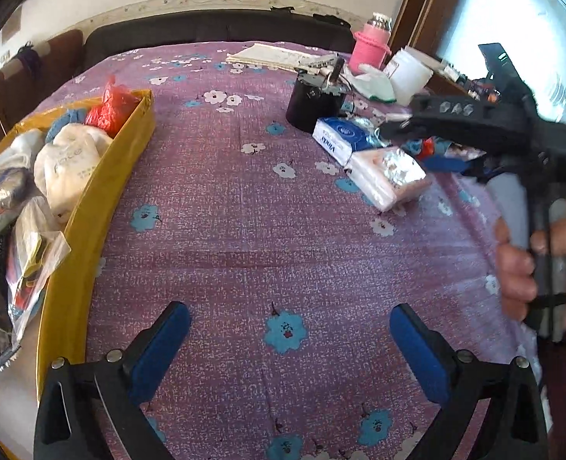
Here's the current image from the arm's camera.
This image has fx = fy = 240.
Q1. what is distance between the spot at pixel (142, 310) and the red bag at (110, 109)
[cm] A rough figure will do. Write numbers in words. Not visible? Then just say 'N/A'.
A1. seventeen centimetres

Q2. Point to a yellow box. Not visible? Then just say 'N/A'.
A2. (99, 223)

